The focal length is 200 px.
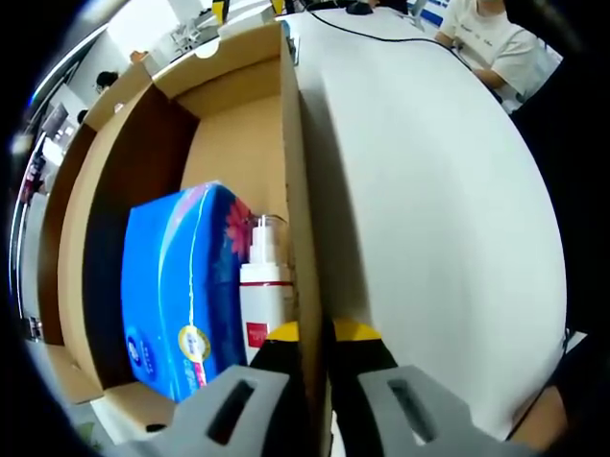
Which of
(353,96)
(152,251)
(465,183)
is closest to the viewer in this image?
(152,251)

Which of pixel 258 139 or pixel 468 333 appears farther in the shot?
pixel 258 139

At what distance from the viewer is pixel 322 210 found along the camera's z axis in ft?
0.484

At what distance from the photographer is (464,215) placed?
127 millimetres

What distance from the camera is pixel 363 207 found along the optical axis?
143 millimetres

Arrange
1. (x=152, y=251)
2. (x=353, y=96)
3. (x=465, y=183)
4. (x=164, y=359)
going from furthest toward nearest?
(x=353, y=96)
(x=465, y=183)
(x=152, y=251)
(x=164, y=359)

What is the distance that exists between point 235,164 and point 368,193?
12.1 cm

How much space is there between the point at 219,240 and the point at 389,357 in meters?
0.100

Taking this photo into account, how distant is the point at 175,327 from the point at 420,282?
0.154m

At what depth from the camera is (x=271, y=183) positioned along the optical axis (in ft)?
0.533

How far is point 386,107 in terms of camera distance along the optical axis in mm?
169

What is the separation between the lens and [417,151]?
14.9cm

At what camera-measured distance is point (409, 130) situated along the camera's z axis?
6.17 inches

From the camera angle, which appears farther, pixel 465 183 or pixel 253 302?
pixel 465 183

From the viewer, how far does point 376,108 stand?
0.170 metres

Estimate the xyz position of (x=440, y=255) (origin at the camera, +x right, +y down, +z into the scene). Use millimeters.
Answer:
(98, 20, 123)

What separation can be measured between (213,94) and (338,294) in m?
0.240

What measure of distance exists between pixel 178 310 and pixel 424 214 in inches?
6.75

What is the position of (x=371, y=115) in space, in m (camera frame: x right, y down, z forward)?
(0.063, -0.110, 0.168)

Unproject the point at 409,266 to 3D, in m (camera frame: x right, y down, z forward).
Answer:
(0.072, 0.026, 0.126)

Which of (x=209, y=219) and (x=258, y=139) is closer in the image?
(x=209, y=219)

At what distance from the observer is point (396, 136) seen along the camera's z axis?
0.513ft

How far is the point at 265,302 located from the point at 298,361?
0.145 ft
